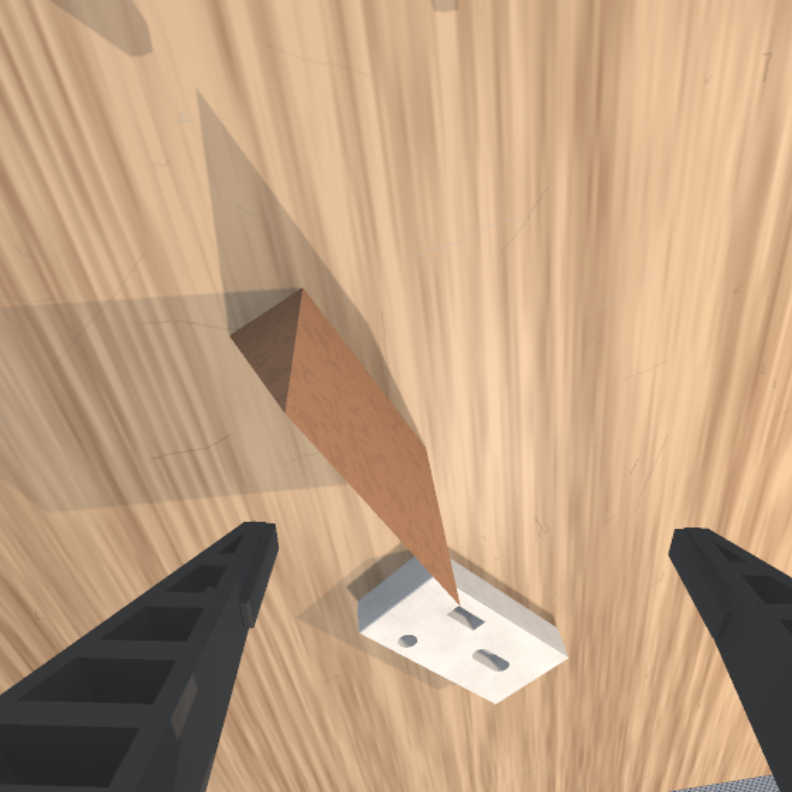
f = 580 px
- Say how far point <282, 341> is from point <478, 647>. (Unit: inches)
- About 8 inches
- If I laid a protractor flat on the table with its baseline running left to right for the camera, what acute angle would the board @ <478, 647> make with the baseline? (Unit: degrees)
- About 44 deg
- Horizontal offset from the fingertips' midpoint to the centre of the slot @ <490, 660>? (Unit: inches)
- About 8 inches
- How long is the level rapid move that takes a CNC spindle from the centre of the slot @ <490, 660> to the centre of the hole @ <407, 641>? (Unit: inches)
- About 2 inches
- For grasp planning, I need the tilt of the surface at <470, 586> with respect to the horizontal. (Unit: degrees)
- About 90 deg
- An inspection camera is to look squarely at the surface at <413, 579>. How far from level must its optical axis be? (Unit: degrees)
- About 1 deg
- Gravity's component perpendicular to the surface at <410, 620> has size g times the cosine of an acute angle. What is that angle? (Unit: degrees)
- About 0 deg
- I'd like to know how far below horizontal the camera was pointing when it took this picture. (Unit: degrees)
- About 58 deg
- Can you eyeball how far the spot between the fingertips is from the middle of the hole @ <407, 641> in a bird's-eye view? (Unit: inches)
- About 7 inches
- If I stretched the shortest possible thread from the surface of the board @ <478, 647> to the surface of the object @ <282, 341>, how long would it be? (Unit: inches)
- About 2 inches
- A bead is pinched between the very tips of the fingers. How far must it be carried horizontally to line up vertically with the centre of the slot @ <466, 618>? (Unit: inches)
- About 6 inches
